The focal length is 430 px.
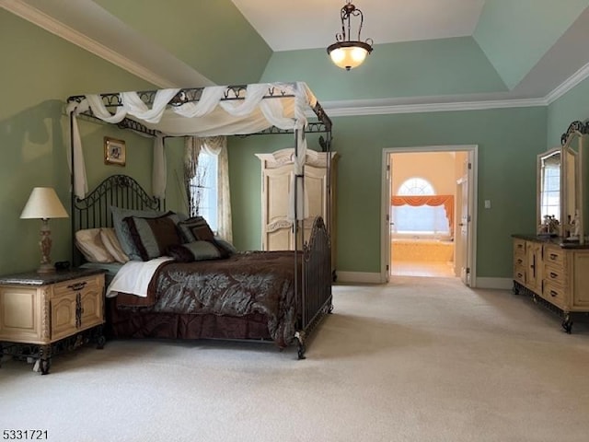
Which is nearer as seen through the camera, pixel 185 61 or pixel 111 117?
pixel 111 117

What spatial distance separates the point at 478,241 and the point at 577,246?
2.29 metres

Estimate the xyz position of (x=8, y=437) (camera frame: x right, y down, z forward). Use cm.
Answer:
(-146, 110, 219)

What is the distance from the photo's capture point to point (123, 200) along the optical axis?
15.2 ft

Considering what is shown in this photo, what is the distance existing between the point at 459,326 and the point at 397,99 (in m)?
3.35

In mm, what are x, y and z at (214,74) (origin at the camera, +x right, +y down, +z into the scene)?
(-953, -1756, 5148)

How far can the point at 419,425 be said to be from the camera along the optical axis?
7.59 ft

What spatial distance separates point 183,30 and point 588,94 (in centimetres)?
431

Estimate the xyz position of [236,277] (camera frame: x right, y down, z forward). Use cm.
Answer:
(-47, 46, 347)

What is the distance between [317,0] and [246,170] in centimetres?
314

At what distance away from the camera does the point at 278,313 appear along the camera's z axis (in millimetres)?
3344

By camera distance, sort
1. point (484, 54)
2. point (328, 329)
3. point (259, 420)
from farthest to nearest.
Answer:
1. point (484, 54)
2. point (328, 329)
3. point (259, 420)

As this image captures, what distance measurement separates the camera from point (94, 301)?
136 inches

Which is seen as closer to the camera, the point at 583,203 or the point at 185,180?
the point at 583,203

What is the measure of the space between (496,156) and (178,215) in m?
4.52

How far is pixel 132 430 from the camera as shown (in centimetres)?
226

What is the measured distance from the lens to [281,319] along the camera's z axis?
3354 millimetres

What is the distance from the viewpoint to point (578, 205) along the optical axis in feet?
14.8

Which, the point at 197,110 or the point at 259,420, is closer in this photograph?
the point at 259,420

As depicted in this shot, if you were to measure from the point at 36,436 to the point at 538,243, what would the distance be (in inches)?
189

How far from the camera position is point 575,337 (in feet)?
12.7

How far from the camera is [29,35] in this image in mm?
3379

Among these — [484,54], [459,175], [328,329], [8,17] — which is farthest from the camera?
[459,175]
